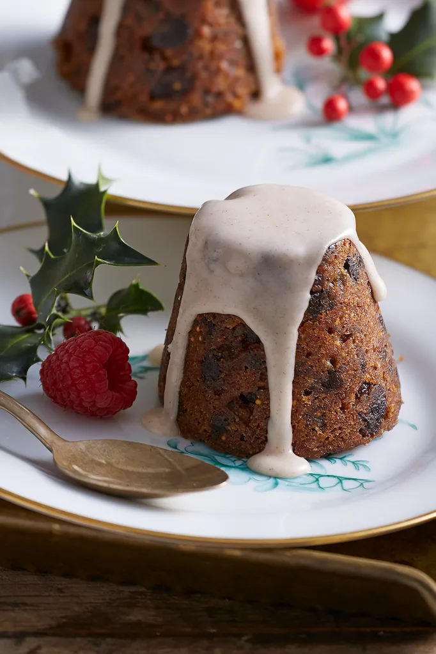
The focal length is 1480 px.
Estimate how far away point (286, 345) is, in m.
0.375
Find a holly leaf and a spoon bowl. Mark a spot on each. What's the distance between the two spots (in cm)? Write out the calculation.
Holly leaf: pixel (80, 266), depth ~ 39.1 cm
Spoon bowl: pixel (134, 468), depth ~ 36.5 cm
Offset across the image ~ 5.3 cm
Depth offset = 39.1 - 36.5 = 2.6 cm
Straight-line distance = sqrt(offset across the image**2 + depth offset**2) = sqrt(5.3**2 + 2.6**2) = 5.9 cm
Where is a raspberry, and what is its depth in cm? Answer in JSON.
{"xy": [90, 374], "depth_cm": 38.7}
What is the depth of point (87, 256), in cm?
38.9
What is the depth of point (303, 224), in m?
0.376
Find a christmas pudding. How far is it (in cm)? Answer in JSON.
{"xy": [277, 334], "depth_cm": 37.4}
